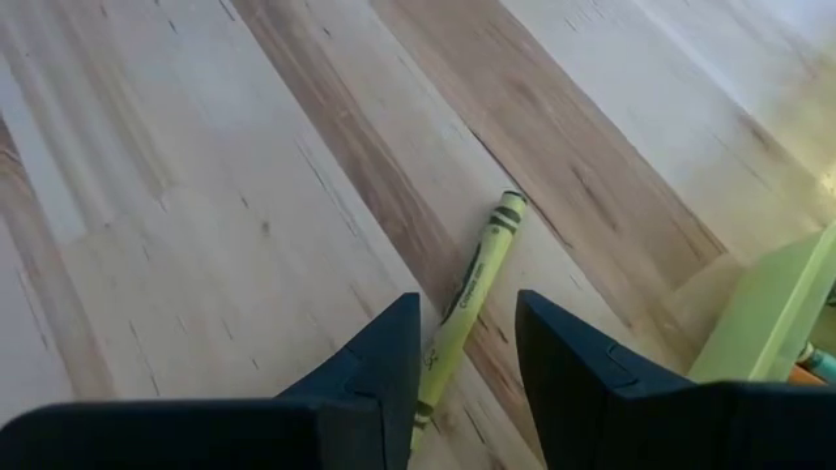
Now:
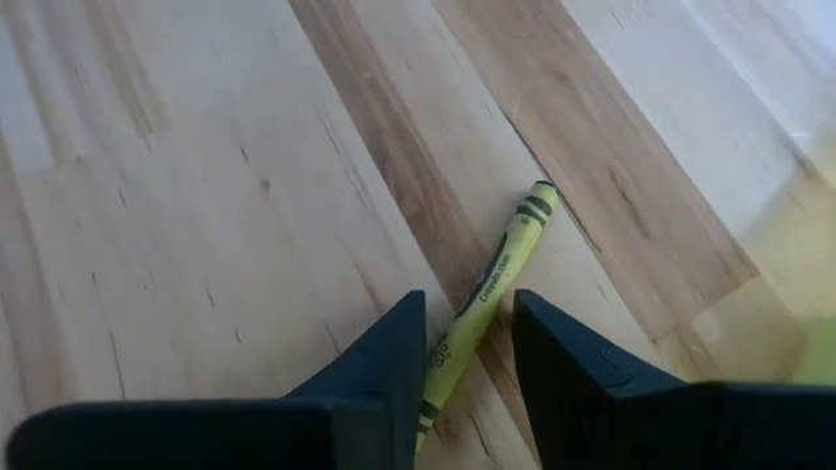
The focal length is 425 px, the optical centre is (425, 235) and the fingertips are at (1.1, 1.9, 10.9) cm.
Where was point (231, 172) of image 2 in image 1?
[234, 218]
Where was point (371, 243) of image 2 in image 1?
[364, 266]
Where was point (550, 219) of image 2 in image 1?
[520, 225]
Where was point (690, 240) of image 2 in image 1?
[656, 226]
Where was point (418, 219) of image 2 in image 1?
[402, 240]
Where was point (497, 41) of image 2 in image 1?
[458, 65]
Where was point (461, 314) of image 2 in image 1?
[445, 321]
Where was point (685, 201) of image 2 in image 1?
[648, 191]
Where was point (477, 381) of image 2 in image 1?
[468, 379]
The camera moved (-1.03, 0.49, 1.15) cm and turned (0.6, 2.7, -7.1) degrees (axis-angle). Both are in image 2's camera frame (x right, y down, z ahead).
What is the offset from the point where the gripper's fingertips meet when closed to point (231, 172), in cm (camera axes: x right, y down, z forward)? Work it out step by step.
Match in image 1: (234, 218)
Lens distortion: small
Corrected for the turn = (234, 218) rotated by (-0.6, -2.7, 7.1) degrees = (213, 197)
Parallax in y = 197 - 172 = 25 px
Pixels from centre = 197 - 235 = -38 px
Depth = (focal length * move down - pixels from centre * move ahead) / parallax = (425 * 0.49 - (-38) * 1.15) / 25 = (208.25 - (-43.7)) / 25 = 251.95 / 25 = 10.1 cm
Right of the camera = (x - centre x) * depth / focal length = (231 - 425) * 10.1 / 425 = -4.6 cm
Down from the camera = (y - centre y) * depth / focal length = (172 - 235) * 10.1 / 425 = -1.5 cm
Offset = (right, down, depth) - fingertips = (-4.6, -1.5, 10.1) - (1.1, 1.9, 10.9) = (-5.7, -3.4, -0.8) cm
If I closed now, would that point be between the fingertips? no
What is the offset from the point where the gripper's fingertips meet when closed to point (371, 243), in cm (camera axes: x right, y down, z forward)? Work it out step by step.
Match in image 1: (364, 266)
Lens distortion: small
Corrected for the turn = (364, 266) rotated by (-0.6, -2.7, 7.1) degrees = (340, 262)
Parallax in x = 340 - 371 = -31 px
Pixels from centre = 340 - 425 = -85 px
Depth = (focal length * move right - pixels from centre * move ahead) / parallax = (425 * (-1.03) - (-85) * 1.15) / (-31) = (-437.75 - (-97.75)) / (-31) = -340 / (-31) = 11.0 cm
Right of the camera = (x - centre x) * depth / focal length = (371 - 425) * 11.0 / 425 = -1.4 cm
Down from the camera = (y - centre y) * depth / focal length = (243 - 235) * 11.0 / 425 = 0.2 cm
Offset = (right, down, depth) - fingertips = (-1.4, 0.2, 11.0) - (1.1, 1.9, 10.9) = (-2.5, -1.7, 0.1) cm
If I closed now, would that point be between the fingertips? maybe
